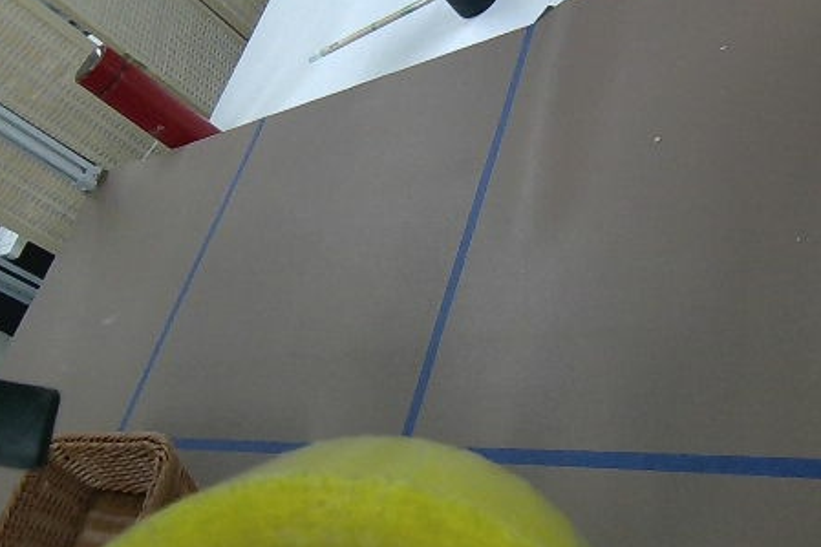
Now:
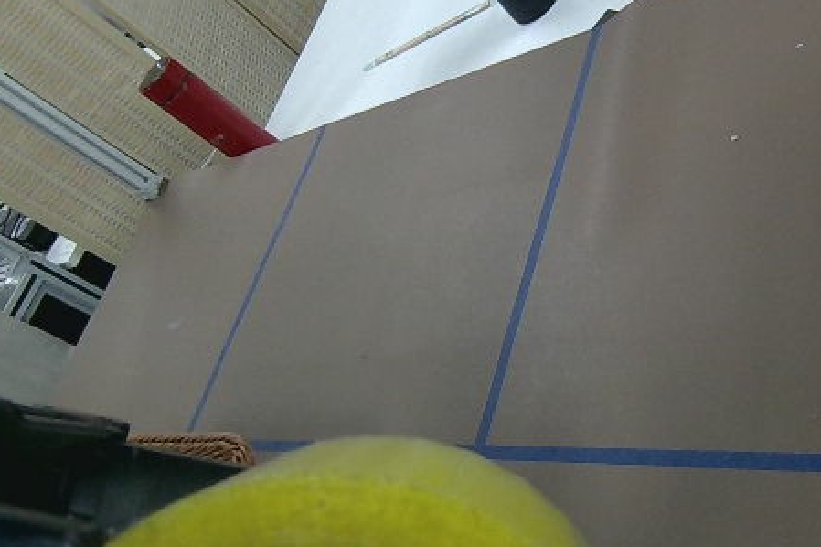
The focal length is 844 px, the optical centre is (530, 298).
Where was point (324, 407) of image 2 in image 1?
[254, 405]
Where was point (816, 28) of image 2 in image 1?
[740, 30]
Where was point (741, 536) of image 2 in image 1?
[650, 538]
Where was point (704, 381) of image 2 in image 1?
[621, 383]
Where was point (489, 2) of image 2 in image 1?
out of view
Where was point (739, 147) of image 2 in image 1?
[663, 148]
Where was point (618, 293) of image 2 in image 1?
[543, 293]
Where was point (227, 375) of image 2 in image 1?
[160, 373]
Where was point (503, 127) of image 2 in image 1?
[438, 123]
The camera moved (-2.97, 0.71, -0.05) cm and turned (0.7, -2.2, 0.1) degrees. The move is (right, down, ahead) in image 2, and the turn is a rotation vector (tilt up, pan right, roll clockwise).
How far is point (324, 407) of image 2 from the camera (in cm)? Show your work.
In image 1: (254, 405)
Lens distortion: small
Corrected for the turn = (254, 405) rotated by (-0.7, 2.2, -0.1) degrees = (289, 415)
Shift in x = 289 − 324 = -35 px
Pixels from centre = 289 − 530 = -241 px
Depth = (focal length × move right − pixels from centre × move ahead) / shift = (844 × (-2.97) − (-241) × (-0.05)) / (-35) = (-2506.68 − 12.05) / (-35) = -2518.73 / (-35) = 72.0 cm
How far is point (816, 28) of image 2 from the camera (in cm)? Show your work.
In image 1: (740, 30)
Lens distortion: small
Corrected for the turn = (740, 30) rotated by (-0.7, 2.2, -0.1) degrees = (773, 38)
Shift in x = 773 − 816 = -43 px
Pixels from centre = 773 − 530 = 243 px
Depth = (focal length × move right − pixels from centre × move ahead) / shift = (844 × (-2.97) − 243 × (-0.05)) / (-43) = (-2506.68 − (-12.15)) / (-43) = -2494.53 / (-43) = 58.0 cm
